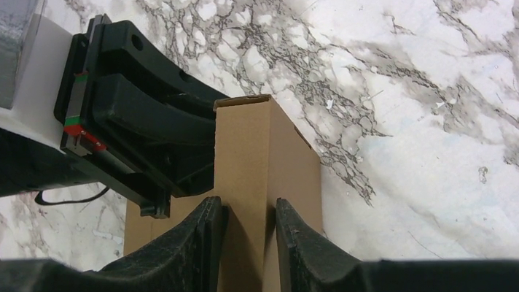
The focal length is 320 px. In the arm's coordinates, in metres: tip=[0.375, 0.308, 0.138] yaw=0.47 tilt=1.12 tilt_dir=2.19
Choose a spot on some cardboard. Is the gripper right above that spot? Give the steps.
Cardboard: pixel (267, 162)
Where the gripper would land: (248, 204)
Offset right in the image ≈ 0.010 m
Offset up in the image ≈ 0.018 m
Image right, in the arm's axes = (cos(yaw), sin(yaw)) = (cos(0.47), sin(0.47)) = (0.892, 0.453)
Image up, in the arm's axes = (-sin(yaw), cos(yaw)) = (-0.453, 0.892)
Move = offset right * image right + offset up * image up = 0.010 * (0.892, 0.453) + 0.018 * (-0.453, 0.892) = (0.001, 0.021) m
New position = tip + move = (0.375, 0.308) + (0.001, 0.021) = (0.376, 0.329) m
Length of the move = sqrt(0.001^2 + 0.021^2) = 0.021 m
Lined up (within 0.02 m)? 0.021 >= 0.02, so no
